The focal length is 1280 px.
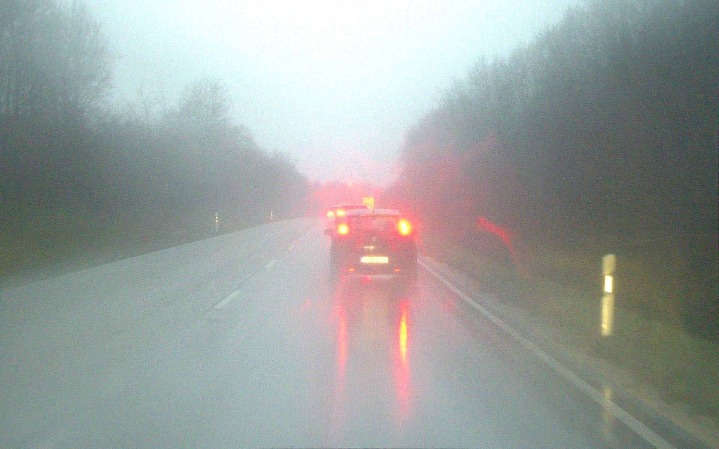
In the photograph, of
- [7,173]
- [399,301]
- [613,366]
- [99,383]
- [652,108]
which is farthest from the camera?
[7,173]

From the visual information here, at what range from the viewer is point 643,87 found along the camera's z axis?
29848 mm

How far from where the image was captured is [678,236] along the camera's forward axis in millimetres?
24831

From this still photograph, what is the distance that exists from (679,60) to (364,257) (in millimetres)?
9656

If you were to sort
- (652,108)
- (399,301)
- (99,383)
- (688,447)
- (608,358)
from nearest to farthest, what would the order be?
(688,447), (99,383), (608,358), (399,301), (652,108)

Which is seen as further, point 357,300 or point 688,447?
point 357,300

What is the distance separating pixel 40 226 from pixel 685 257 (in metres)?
22.3

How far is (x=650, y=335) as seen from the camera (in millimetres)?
14674

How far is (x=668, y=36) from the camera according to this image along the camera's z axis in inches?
1207

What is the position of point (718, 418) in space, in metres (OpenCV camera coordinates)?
(2.65, 1.44, 9.38)

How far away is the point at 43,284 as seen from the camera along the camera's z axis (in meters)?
23.4

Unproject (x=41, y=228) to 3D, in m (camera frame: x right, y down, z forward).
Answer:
(-9.74, 0.27, 39.59)

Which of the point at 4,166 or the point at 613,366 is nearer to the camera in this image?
the point at 613,366

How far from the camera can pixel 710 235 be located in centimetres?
2393

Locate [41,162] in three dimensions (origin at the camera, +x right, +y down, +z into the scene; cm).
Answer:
(-1110, -200, 4508)

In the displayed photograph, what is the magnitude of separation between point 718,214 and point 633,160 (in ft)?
22.6

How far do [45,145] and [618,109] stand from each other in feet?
72.6

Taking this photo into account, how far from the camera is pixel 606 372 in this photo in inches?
483

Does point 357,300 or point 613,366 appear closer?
point 613,366

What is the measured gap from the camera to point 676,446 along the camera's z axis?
27.1 ft

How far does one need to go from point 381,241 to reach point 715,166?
21.4 feet

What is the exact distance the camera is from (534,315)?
1815 centimetres

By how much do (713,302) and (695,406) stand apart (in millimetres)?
14743
